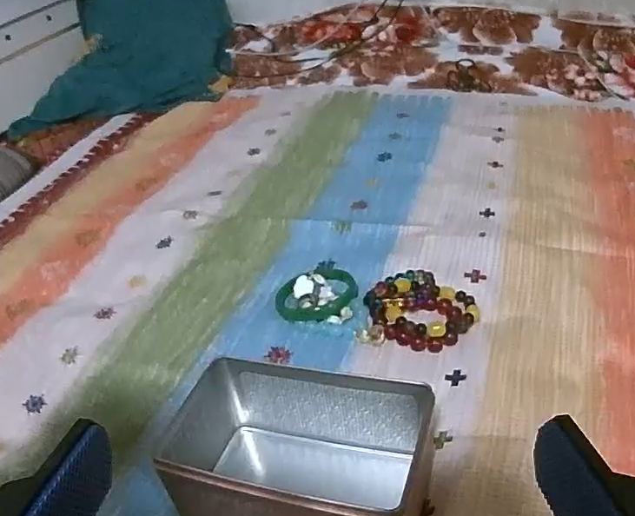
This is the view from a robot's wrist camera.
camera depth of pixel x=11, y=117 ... 1.08 meters.
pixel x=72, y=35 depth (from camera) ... 1.23 meters.
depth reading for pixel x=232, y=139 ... 0.79 meters.
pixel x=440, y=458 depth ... 0.32 meters.
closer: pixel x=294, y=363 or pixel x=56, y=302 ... Pixel x=294, y=363.
